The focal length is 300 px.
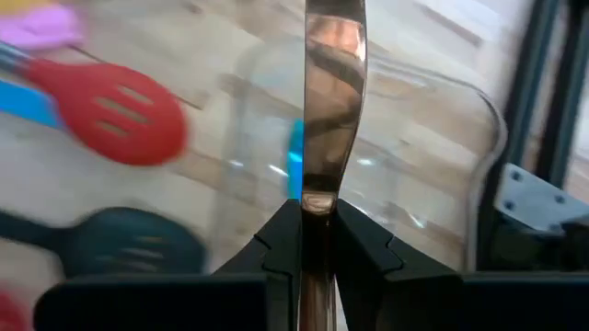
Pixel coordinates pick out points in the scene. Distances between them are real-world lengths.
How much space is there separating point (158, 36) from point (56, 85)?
0.091 m

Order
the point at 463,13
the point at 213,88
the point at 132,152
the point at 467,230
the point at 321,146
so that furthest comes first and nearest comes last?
the point at 463,13 → the point at 467,230 → the point at 213,88 → the point at 132,152 → the point at 321,146

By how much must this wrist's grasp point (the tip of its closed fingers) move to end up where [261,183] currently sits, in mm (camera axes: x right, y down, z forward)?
(-37, -4, 151)

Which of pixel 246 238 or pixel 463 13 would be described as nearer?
pixel 246 238

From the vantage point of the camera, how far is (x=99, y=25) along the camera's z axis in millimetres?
251

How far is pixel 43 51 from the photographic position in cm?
23.8

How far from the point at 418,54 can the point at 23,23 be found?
0.353 m

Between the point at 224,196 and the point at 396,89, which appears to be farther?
the point at 396,89

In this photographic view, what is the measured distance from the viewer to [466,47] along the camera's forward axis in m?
0.332

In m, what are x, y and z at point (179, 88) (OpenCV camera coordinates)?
(-0.097, -0.067, 0.257)

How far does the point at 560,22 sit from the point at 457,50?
150 mm

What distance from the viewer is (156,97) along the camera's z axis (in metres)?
0.231

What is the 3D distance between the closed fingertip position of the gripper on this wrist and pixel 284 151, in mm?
164

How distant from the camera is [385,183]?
0.940 feet

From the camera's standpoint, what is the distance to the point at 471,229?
0.983 ft

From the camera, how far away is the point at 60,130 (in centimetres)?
23.4

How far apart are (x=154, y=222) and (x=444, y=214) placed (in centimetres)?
26.7

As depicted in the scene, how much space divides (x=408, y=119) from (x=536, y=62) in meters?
0.176

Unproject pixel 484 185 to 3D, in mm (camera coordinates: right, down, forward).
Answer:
(199, 20, 309)

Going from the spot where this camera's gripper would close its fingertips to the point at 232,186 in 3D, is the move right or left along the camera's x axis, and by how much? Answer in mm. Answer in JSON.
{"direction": "left", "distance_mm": 62}

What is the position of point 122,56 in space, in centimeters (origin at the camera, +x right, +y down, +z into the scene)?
(-14.4, -9.3, 25.2)

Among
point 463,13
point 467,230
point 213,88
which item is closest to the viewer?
point 213,88

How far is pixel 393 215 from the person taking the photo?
283 mm

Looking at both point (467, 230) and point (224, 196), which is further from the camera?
point (467, 230)

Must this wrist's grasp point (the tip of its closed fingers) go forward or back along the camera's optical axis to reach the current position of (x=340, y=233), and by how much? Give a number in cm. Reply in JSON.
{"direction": "back", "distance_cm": 2.6}

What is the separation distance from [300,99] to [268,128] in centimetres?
4.1

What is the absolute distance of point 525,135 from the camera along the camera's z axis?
31.3cm
